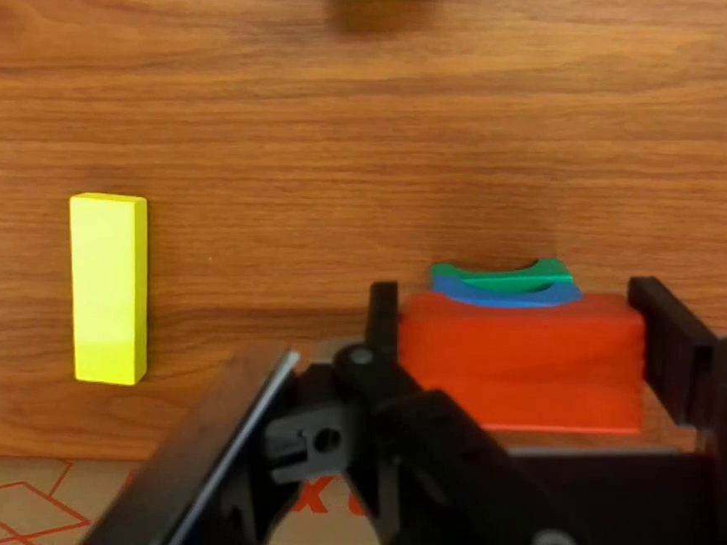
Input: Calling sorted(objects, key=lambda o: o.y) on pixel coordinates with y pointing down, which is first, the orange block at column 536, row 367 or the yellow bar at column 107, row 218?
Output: the yellow bar
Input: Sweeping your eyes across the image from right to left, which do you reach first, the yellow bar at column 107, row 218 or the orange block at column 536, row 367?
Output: the orange block
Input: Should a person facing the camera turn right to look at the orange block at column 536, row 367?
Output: no
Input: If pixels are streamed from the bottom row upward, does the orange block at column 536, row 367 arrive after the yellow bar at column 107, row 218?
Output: no
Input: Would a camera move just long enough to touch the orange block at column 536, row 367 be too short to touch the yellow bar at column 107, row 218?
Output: yes
